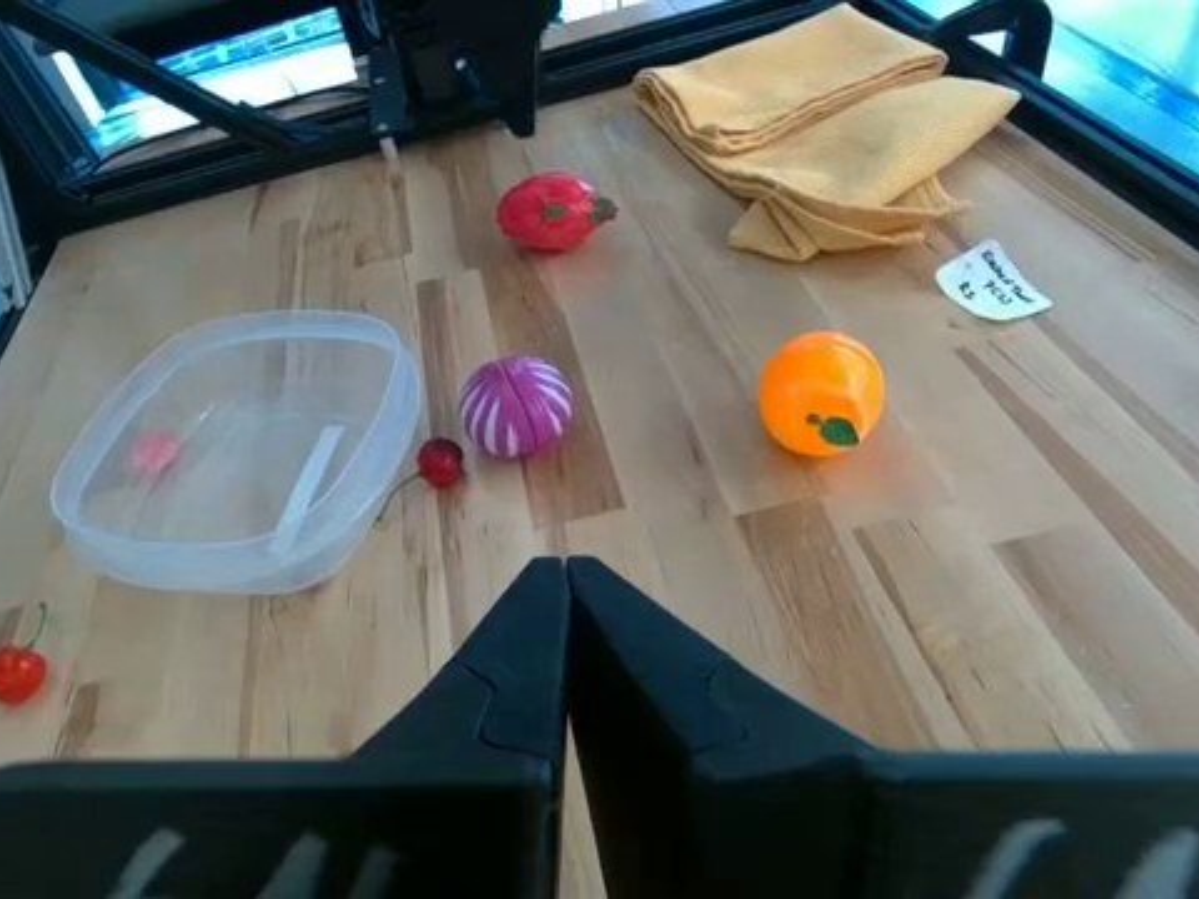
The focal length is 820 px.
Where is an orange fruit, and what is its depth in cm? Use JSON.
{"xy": [820, 388], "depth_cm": 35.1}
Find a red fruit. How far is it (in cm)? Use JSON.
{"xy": [555, 208], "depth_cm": 51.7}
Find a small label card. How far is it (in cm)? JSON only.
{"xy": [982, 283], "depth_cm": 43.4}
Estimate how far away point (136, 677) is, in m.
0.36
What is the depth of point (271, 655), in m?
0.36
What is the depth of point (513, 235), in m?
0.54
